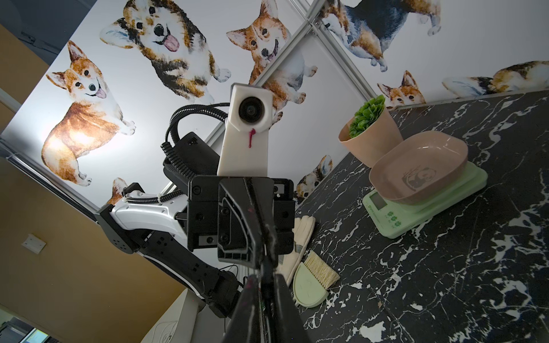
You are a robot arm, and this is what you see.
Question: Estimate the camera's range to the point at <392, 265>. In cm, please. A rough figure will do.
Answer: around 34cm

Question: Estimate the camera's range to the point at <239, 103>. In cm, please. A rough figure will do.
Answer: around 15cm

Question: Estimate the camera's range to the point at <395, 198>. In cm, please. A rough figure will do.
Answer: around 36cm

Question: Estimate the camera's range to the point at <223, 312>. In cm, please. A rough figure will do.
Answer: around 48cm

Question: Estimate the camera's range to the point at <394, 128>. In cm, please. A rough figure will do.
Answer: around 46cm

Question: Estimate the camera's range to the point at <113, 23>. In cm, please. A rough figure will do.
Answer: around 63cm

